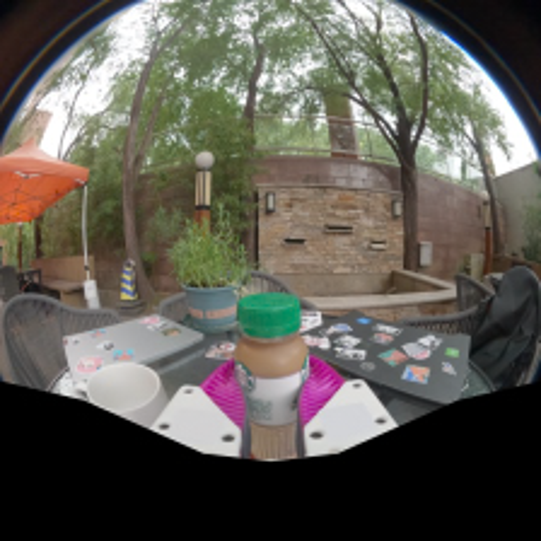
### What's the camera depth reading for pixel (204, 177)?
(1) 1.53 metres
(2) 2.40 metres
(2) 2.40 metres

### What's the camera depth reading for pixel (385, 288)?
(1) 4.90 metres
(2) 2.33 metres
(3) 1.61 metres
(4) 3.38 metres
(4) 3.38 metres

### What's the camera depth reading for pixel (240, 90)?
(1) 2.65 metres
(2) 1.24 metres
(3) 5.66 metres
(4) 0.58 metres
(1) 2.65 metres

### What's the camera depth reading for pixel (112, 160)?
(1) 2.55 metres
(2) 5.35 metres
(1) 2.55 metres

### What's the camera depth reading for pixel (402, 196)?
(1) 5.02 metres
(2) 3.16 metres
(2) 3.16 metres

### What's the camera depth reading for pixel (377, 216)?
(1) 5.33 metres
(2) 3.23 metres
(2) 3.23 metres

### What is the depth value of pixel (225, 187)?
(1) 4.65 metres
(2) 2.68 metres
(2) 2.68 metres

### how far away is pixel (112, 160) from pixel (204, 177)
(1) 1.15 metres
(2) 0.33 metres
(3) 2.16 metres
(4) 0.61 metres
(3) 2.16 metres

